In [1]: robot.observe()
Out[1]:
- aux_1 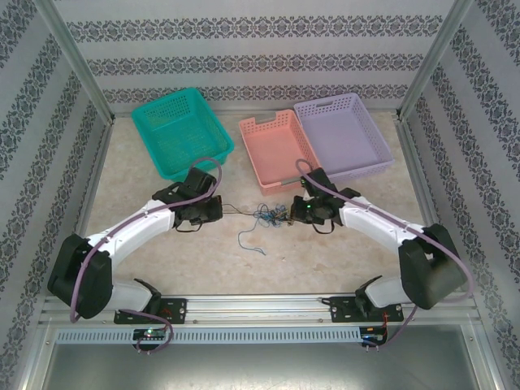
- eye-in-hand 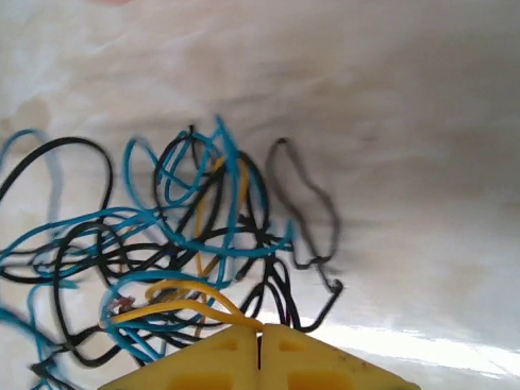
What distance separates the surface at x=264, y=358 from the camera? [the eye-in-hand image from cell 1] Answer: 7.5 cm
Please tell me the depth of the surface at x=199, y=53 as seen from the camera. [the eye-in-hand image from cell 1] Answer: 16.1 cm
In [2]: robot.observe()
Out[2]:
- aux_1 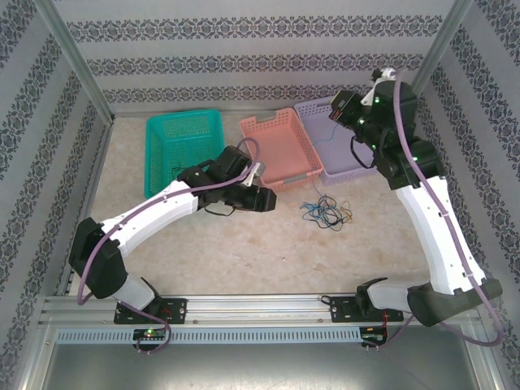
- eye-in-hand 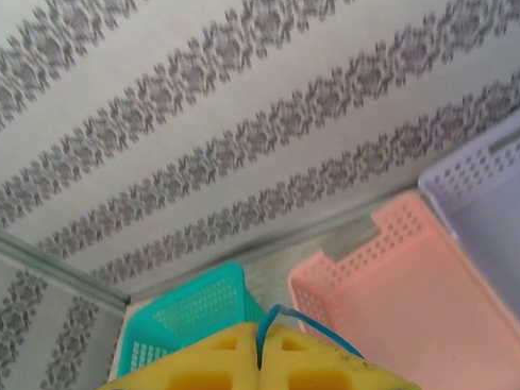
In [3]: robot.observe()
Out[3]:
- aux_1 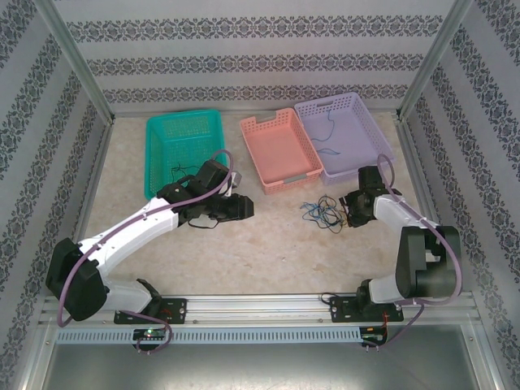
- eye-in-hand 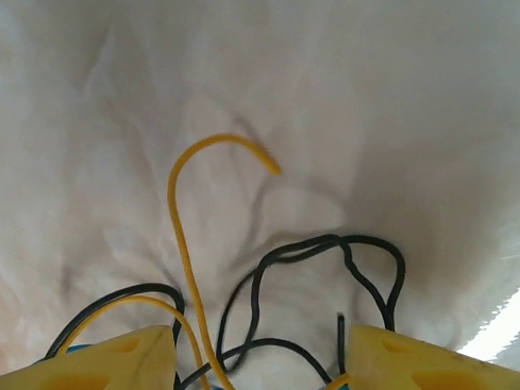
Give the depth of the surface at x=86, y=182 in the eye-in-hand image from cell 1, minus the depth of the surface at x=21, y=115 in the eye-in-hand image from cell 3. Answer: 7.1 cm
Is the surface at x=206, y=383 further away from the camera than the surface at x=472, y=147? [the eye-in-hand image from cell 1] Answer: no
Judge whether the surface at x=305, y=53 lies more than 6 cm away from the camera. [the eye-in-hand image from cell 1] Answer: yes
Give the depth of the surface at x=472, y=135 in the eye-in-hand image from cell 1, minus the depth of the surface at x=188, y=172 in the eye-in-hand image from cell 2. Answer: -54.7 cm
